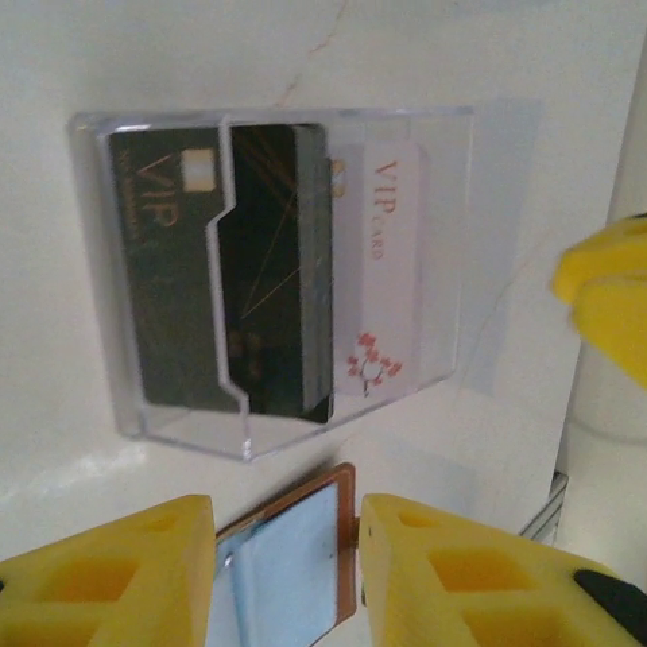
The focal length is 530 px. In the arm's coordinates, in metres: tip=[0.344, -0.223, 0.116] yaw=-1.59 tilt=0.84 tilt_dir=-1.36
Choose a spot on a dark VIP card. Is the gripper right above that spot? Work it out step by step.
Dark VIP card: pixel (163, 270)
Where the gripper would land: (44, 381)
Offset right in the picture ≈ 0.029 m
Offset up in the picture ≈ 0.032 m
Picture right, in the arm's axes = (cos(yaw), sin(yaw)) = (cos(-1.59), sin(-1.59)) = (-0.019, -1.000)
Picture up, in the arm's axes = (-sin(yaw), cos(yaw)) = (1.000, -0.019)
Move = offset right × picture right + offset up × picture up = 0.029 × (-0.019, -1.000) + 0.032 × (1.000, -0.019) = (0.031, -0.030) m
Goal = tip + move = (0.344, -0.223) + (0.031, -0.030) = (0.375, -0.253) m
Distance to move = √(0.031² + (-0.030)²) = 0.043 m
Lined up (within 0.02 m)? 0.043 ≥ 0.02, so no
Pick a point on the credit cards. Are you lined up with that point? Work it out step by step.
Credit cards: pixel (275, 276)
Where the gripper would land: (44, 381)
Offset right in the picture ≈ 0.047 m
Offset up in the picture ≈ 0.030 m
Picture right, in the arm's axes = (cos(yaw), sin(yaw)) = (cos(-1.59), sin(-1.59)) = (-0.019, -1.000)
Picture up, in the arm's axes = (-sin(yaw), cos(yaw)) = (1.000, -0.019)
Move = offset right × picture right + offset up × picture up = 0.047 × (-0.019, -1.000) + 0.030 × (1.000, -0.019) = (0.029, -0.048) m
Goal = tip + move = (0.344, -0.223) + (0.029, -0.048) = (0.373, -0.271) m
Distance to move = √(0.029² + (-0.048)²) = 0.056 m
Lined up (within 0.02 m)? 0.056 ≥ 0.02, so no
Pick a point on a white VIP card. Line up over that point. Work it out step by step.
White VIP card: pixel (386, 256)
Where the gripper would land: (44, 381)
Offset right in the picture ≈ 0.086 m
Offset up in the picture ≈ 0.032 m
Picture right, in the arm's axes = (cos(yaw), sin(yaw)) = (cos(-1.59), sin(-1.59)) = (-0.019, -1.000)
Picture up, in the arm's axes = (-sin(yaw), cos(yaw)) = (1.000, -0.019)
Move = offset right × picture right + offset up × picture up = 0.086 × (-0.019, -1.000) + 0.032 × (1.000, -0.019) = (0.030, -0.087) m
Goal = tip + move = (0.344, -0.223) + (0.030, -0.087) = (0.374, -0.310) m
Distance to move = √(0.030² + (-0.087)²) = 0.092 m
Lined up before moving (within 0.02 m)? 0.092 ≥ 0.02, so no
